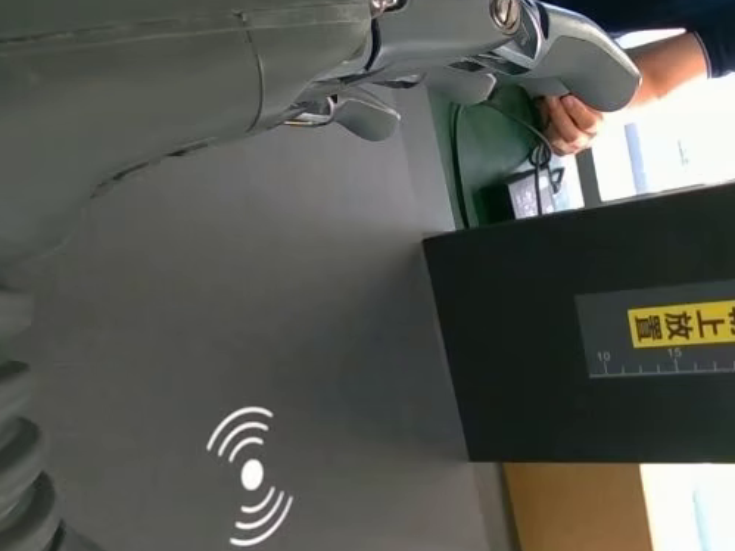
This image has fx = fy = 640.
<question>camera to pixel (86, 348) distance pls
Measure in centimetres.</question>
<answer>I'd say 22.0 centimetres.</answer>
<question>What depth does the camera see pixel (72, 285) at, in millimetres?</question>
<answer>Around 219 millimetres.</answer>
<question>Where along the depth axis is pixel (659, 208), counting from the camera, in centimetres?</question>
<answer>31.5 centimetres from the camera.</answer>
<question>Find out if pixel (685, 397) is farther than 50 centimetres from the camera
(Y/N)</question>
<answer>N</answer>
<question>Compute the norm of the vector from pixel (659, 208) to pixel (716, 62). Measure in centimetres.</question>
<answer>About 79.4 centimetres apart.</answer>
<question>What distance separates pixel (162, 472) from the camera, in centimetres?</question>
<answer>23.6 centimetres from the camera.</answer>
